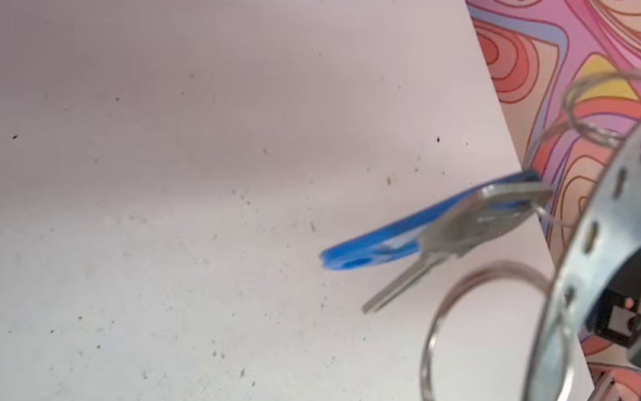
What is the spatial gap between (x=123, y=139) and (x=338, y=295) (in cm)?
16.8

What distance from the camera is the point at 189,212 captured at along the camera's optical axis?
1.143 feet

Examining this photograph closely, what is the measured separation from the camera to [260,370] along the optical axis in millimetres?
342

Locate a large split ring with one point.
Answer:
(493, 360)

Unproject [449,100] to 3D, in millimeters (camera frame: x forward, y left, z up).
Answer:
(617, -160, 116)

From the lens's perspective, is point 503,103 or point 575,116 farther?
point 503,103

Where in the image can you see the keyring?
(632, 206)

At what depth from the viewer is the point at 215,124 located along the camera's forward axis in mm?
383

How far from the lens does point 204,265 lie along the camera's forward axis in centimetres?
34.3

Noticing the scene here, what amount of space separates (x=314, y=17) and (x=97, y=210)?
0.262 meters

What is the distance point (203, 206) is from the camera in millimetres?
355

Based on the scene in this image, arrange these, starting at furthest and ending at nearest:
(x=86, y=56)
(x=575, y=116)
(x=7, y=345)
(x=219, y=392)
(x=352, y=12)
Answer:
(x=575, y=116) → (x=352, y=12) → (x=86, y=56) → (x=219, y=392) → (x=7, y=345)

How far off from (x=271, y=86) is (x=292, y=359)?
0.640 feet

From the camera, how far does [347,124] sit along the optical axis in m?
0.474

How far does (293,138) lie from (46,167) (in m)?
0.164

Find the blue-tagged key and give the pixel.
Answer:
(426, 234)

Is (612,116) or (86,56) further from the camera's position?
(612,116)

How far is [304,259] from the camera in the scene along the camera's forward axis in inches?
15.42

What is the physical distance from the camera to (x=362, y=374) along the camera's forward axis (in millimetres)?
391

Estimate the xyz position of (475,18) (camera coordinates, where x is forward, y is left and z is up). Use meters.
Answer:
(0.824, -0.259, 0.285)
